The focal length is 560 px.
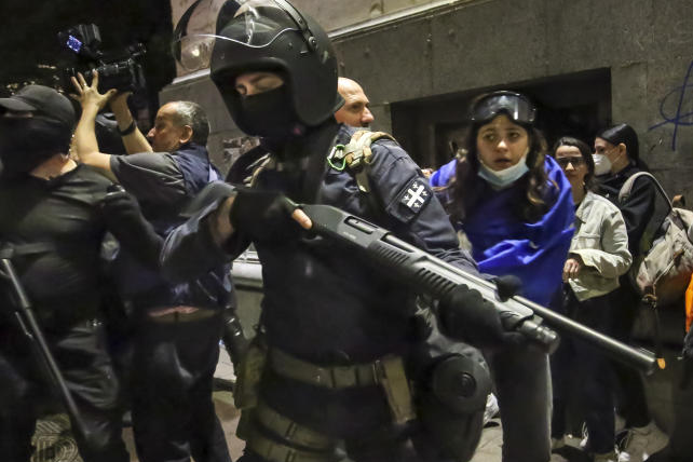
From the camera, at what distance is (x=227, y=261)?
1.99 meters

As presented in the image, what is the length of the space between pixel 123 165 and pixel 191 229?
3.78ft

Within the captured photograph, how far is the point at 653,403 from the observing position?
3.51 m

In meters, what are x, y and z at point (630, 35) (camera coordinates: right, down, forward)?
(1.94, -1.33, 3.74)

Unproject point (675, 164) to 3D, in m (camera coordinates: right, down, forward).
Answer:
(2.19, -0.45, 3.59)

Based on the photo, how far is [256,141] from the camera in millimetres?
6458

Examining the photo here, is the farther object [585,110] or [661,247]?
[585,110]

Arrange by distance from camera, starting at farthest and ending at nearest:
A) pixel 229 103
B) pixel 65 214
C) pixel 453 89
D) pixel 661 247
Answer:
pixel 453 89 → pixel 661 247 → pixel 65 214 → pixel 229 103

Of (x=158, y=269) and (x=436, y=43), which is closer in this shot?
(x=158, y=269)

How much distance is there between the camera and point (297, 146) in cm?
184

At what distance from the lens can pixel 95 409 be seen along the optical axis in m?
2.53

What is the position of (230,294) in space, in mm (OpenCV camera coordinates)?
(-633, 355, 3193)

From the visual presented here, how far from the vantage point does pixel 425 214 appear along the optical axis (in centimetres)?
176

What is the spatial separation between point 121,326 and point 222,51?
165 cm

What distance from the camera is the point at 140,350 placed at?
2.89m

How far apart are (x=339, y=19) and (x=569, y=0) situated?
2612 millimetres

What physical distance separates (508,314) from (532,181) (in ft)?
4.04

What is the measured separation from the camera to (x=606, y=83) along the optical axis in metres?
4.17

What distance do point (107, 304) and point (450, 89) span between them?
330 centimetres

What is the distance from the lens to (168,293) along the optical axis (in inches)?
113

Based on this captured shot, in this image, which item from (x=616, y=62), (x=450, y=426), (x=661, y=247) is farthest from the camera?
(x=616, y=62)

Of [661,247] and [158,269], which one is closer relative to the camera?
[158,269]

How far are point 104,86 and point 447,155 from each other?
313cm
